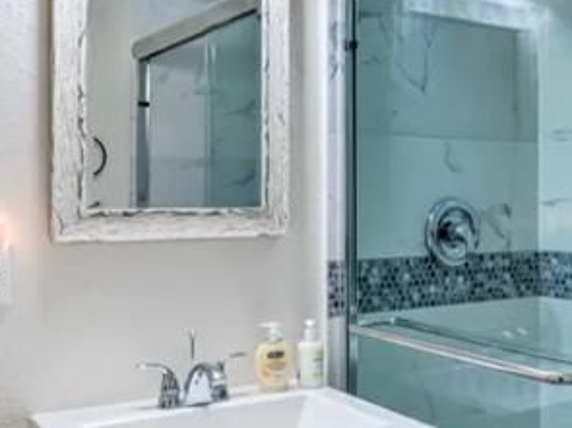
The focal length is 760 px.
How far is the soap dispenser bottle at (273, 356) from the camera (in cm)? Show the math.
Edge pixels: (272, 321), (275, 391)
Real size ≈ 15.6 cm
Apparent size = √((275 - 272)² + (391 - 321)²) = 70 px
Depth = focal length × real size / apparent size = 760 × 15.6 / 70 = 169.4 cm
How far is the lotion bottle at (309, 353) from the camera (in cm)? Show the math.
Edge pixels: (310, 318), (312, 387)
Real size ≈ 16.0 cm
Apparent size = √((312 - 310)² + (387 - 318)²) = 69 px
Depth = focal length × real size / apparent size = 760 × 16.0 / 69 = 176.2 cm
